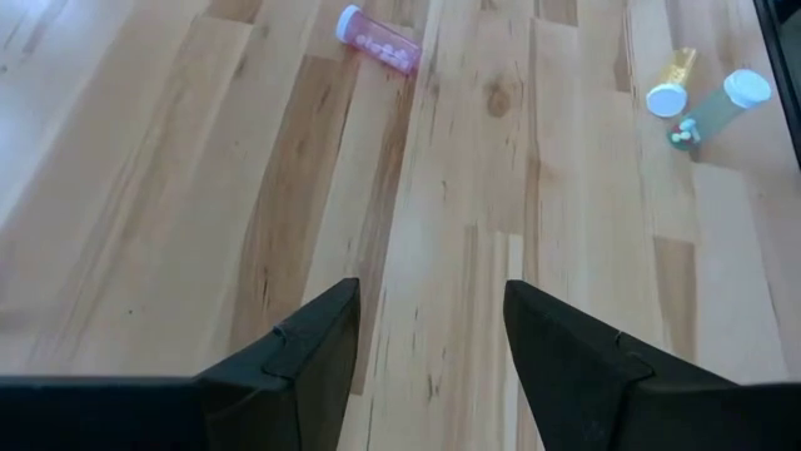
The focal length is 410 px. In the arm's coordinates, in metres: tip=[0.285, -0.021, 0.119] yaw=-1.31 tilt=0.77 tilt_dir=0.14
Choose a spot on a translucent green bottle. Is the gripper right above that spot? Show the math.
Translucent green bottle: pixel (744, 93)
Where the gripper would land: (394, 358)
Error right in the image ≈ 0.223 m
Error up in the image ≈ 0.162 m
Image right, in the arm's axes = (cos(yaw), sin(yaw)) = (cos(-1.31), sin(-1.31)) = (0.258, -0.966)
Image up, in the arm's axes = (-sin(yaw), cos(yaw)) = (0.966, 0.258)
Move = error right × image right + error up × image up = 0.223 × (0.258, -0.966) + 0.162 × (0.966, 0.258) = (0.214, -0.174) m
Goal = tip + move = (0.285, -0.021) + (0.214, -0.174) = (0.499, -0.195) m
Length of the move = √(0.214² + (-0.174)²) = 0.276 m
Lined up (within 0.02 m)? 0.276 ≥ 0.02, so no
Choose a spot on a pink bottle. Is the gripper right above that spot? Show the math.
Pink bottle: pixel (363, 33)
Where the gripper would land: (394, 358)
Error right in the image ≈ -0.028 m
Error up in the image ≈ 0.232 m
Image right, in the arm's axes = (cos(yaw), sin(yaw)) = (cos(-1.31), sin(-1.31)) = (0.258, -0.966)
Image up, in the arm's axes = (-sin(yaw), cos(yaw)) = (0.966, 0.258)
Move = error right × image right + error up × image up = -0.028 × (0.258, -0.966) + 0.232 × (0.966, 0.258) = (0.217, 0.087) m
Goal = tip + move = (0.285, -0.021) + (0.217, 0.087) = (0.502, 0.066) m
Length of the move = √(0.217² + 0.087²) = 0.234 m
Lined up (within 0.02 m)? 0.234 ≥ 0.02, so no
